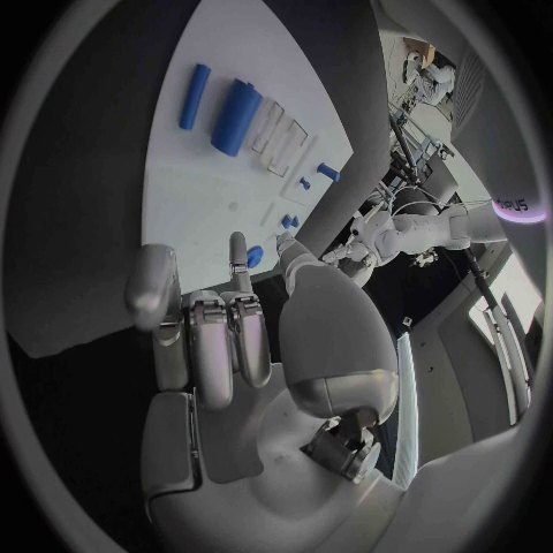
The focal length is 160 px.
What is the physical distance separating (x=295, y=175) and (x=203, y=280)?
0.250 metres

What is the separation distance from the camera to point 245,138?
0.527ft

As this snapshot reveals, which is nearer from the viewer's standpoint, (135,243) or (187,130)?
(187,130)

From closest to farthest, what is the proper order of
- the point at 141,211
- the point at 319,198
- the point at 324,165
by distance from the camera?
the point at 141,211, the point at 324,165, the point at 319,198

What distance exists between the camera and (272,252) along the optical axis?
43.1 cm

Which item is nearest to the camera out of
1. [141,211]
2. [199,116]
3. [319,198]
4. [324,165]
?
[199,116]

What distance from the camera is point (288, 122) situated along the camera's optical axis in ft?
0.527

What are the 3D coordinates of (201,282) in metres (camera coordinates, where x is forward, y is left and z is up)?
(0.312, 0.155, -0.012)

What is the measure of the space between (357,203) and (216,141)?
2.183 feet

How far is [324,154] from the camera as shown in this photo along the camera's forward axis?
0.847 ft

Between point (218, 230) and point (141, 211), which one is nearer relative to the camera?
point (141, 211)

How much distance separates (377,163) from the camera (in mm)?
433

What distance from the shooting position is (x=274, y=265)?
504 mm

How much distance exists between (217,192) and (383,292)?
2934 mm

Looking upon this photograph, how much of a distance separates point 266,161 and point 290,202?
0.132m

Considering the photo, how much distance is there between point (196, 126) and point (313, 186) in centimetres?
26.5

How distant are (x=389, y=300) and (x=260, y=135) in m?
2.985

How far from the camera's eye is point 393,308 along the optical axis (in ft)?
7.300

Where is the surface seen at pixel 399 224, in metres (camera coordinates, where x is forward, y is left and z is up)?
(0.404, -0.421, 0.139)

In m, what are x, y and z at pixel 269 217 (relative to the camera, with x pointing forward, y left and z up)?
(0.307, 0.008, 0.096)

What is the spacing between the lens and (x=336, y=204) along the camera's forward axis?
482mm

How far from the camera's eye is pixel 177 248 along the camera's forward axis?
0.203 m

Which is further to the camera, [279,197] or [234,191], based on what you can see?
[279,197]
